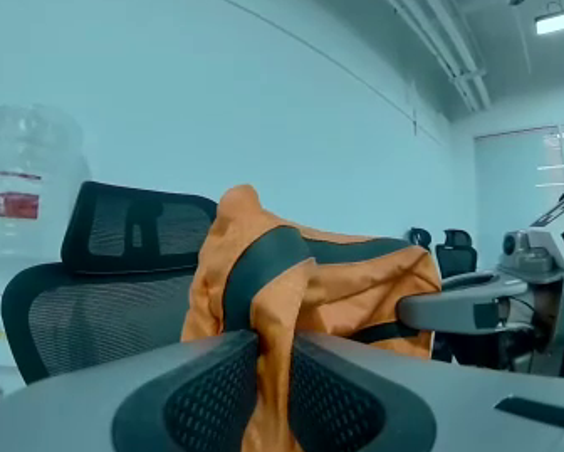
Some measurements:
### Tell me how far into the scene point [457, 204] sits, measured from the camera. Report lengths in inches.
around 118.1 in

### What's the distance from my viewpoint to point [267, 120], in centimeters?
around 114.1 cm

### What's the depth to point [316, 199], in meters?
around 1.349 m

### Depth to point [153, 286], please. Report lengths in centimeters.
around 45.9 cm

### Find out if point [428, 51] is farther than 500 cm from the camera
no

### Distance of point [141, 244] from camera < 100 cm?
yes

